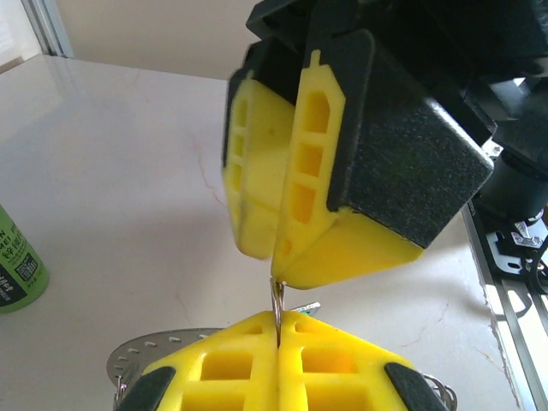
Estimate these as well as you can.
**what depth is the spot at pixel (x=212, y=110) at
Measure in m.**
around 0.507 metres

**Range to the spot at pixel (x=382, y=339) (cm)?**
around 26.3 centimetres

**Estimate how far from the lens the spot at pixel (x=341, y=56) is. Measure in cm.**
around 7.5 centimetres

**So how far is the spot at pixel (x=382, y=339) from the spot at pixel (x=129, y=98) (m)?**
around 0.484 metres

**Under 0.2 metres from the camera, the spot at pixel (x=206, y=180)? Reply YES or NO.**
NO

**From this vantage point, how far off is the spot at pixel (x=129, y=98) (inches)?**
around 20.4 inches

